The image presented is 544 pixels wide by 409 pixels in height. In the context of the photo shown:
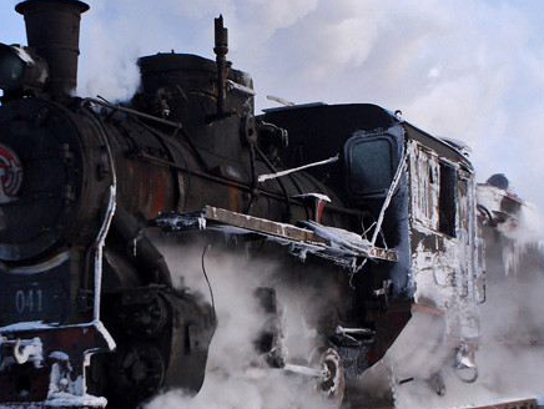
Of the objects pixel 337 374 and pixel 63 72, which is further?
pixel 337 374

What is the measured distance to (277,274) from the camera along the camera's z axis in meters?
8.82

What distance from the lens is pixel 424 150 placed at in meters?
10.7

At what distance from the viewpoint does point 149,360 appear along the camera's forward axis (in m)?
7.15

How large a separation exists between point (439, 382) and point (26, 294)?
6.13m

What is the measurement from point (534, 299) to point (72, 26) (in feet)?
37.4

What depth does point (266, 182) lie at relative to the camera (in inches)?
350

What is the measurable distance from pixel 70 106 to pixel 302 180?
3.04 metres

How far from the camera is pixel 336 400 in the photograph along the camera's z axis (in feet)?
30.9

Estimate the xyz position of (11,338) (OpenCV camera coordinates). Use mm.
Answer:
(-1807, 938, 6903)

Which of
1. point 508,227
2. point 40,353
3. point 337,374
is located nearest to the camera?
point 40,353

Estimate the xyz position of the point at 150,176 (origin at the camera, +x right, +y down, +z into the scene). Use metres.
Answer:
(-0.95, -0.22, 7.62)

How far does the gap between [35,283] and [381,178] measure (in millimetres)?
4356

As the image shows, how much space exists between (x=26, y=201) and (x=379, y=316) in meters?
4.06

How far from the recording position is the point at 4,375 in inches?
274

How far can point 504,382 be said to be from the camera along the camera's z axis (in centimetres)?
1548

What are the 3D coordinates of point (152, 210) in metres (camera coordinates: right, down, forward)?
(-0.93, 0.04, 7.61)

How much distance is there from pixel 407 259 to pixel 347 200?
3.42 feet

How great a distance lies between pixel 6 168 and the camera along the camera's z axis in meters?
7.44

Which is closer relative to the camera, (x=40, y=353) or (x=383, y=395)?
(x=40, y=353)

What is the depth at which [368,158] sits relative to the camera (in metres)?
10.5

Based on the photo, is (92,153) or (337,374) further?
(337,374)

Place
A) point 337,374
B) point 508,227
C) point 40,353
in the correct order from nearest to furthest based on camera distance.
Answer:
1. point 40,353
2. point 337,374
3. point 508,227
